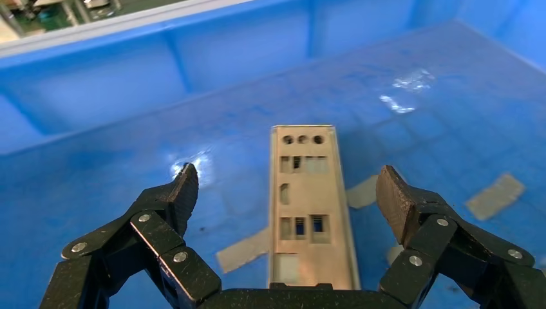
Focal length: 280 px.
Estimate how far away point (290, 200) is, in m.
0.198
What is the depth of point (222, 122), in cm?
27.3
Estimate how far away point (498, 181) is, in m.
0.225
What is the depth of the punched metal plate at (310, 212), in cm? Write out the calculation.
Physical span ~ 5.4 cm
Edges: (269, 207), (347, 207)
Span in pixels = 347 - 269 = 78 px
Depth = focal length * physical span / span in pixels = 280 * 5.4 / 78 = 19.4 cm
